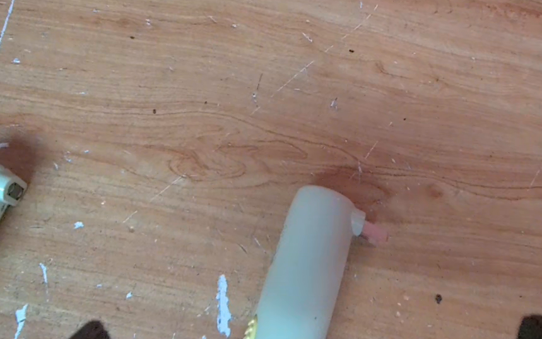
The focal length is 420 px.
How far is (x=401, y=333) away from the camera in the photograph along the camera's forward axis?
0.24 meters

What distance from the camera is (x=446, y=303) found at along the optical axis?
242mm

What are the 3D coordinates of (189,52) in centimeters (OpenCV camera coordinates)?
(-5.4, -7.5, 28.6)

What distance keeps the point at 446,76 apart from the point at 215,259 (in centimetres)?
18.6

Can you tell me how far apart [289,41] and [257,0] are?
0.04 meters

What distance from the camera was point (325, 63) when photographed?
0.28 metres

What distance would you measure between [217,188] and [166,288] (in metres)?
0.06

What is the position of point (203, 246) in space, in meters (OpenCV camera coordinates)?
(-0.037, 0.039, 0.254)

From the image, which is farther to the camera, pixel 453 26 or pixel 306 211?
pixel 453 26

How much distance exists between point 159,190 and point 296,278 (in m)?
0.10

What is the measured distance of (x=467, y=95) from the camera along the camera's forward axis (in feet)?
0.89

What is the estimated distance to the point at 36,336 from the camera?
24.7 cm

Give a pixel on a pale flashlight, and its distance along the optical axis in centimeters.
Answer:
(300,286), 21.4 centimeters

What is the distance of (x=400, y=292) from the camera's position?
0.24 meters

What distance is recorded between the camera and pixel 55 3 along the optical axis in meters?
0.30

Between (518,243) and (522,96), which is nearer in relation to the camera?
(518,243)

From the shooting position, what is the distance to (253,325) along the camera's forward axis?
0.706 feet
